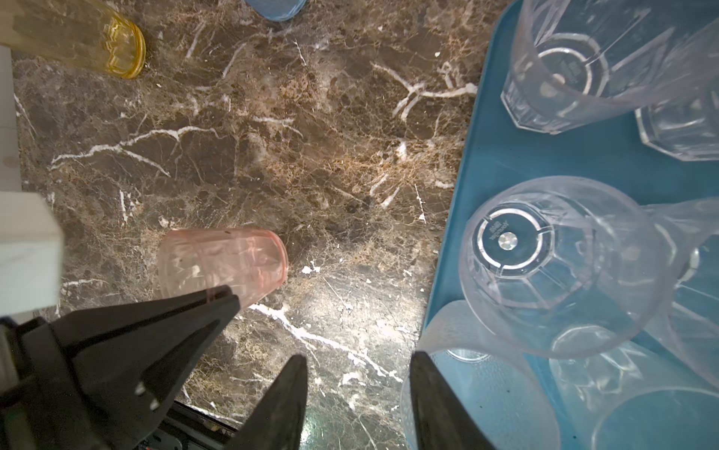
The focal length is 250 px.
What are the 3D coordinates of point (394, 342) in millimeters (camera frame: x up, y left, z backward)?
(-110, -37, -250)

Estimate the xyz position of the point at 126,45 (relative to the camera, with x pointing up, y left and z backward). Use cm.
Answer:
(18.3, 25.6, -27.8)

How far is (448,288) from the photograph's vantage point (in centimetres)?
22.4

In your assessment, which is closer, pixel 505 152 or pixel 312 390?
pixel 505 152

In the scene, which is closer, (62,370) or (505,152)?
(62,370)

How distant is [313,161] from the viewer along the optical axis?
0.828 feet

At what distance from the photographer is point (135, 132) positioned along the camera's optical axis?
12.35 inches

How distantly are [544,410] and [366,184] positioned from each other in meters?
0.187

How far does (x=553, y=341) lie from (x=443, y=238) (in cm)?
10.0

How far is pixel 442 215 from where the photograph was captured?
8.80 inches

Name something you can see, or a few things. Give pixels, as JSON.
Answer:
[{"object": "glass", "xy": [222, 265]}]

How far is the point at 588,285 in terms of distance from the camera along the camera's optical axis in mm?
147

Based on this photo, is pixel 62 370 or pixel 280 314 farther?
pixel 280 314

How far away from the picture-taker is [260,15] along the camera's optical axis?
9.87 inches

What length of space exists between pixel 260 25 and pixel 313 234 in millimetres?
203

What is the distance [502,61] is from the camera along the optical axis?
0.192 metres

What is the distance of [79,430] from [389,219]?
21.2 centimetres

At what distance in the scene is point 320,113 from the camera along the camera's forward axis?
24.4 centimetres
